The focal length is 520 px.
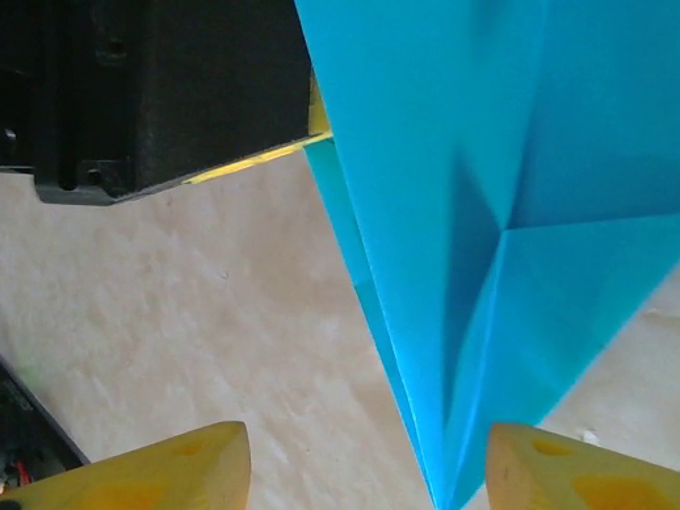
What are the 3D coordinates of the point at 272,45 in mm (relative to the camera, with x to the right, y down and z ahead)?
(-13, -40, 98)

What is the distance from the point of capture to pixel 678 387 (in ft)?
0.475

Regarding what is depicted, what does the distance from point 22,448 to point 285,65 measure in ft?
1.369

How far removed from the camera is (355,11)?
0.315 feet

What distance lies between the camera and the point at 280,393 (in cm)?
24.4

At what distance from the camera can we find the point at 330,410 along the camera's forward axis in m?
0.226

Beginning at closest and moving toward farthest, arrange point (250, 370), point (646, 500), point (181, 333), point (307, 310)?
point (646, 500) < point (307, 310) < point (250, 370) < point (181, 333)

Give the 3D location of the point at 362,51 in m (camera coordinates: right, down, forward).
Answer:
(0.004, -0.038, 0.096)

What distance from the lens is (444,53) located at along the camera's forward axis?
101mm

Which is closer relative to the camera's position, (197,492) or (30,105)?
(197,492)

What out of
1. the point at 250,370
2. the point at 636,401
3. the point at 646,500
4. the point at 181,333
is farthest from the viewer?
the point at 181,333

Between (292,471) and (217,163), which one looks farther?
(292,471)

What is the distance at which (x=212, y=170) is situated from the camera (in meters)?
0.102

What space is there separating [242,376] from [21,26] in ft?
0.641

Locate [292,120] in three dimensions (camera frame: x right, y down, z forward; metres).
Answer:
(-0.009, -0.026, 0.101)

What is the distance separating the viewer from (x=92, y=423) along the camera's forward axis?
353mm

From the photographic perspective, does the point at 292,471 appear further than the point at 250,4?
Yes

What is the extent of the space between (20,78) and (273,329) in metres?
0.163

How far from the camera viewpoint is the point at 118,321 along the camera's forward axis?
1.070ft

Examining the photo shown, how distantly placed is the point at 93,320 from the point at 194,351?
4.14 inches

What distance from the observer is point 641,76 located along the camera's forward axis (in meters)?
0.134

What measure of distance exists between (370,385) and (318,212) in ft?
0.249

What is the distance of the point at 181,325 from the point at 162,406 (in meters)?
0.054
